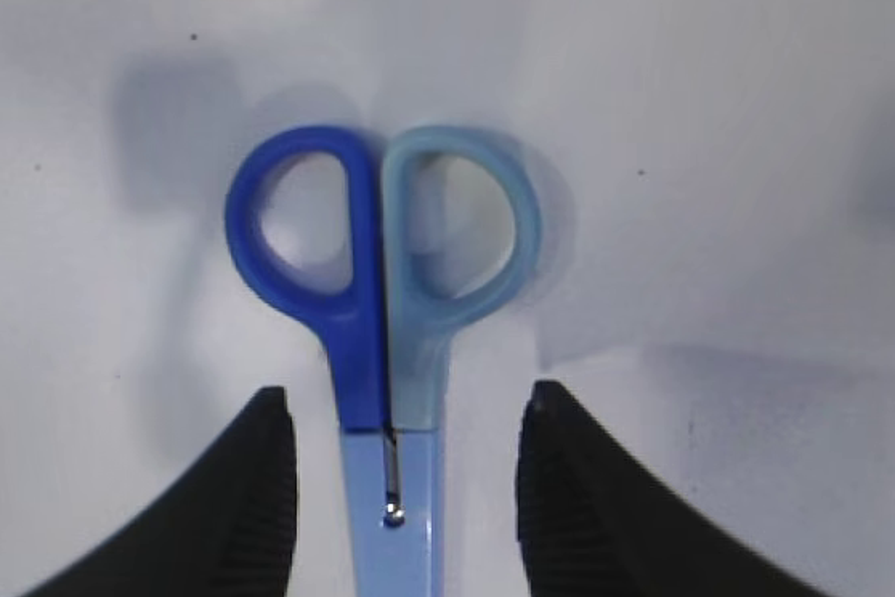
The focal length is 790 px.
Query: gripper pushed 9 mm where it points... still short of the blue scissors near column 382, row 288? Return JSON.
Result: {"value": true}
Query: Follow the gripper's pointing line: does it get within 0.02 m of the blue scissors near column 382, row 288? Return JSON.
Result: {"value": true}
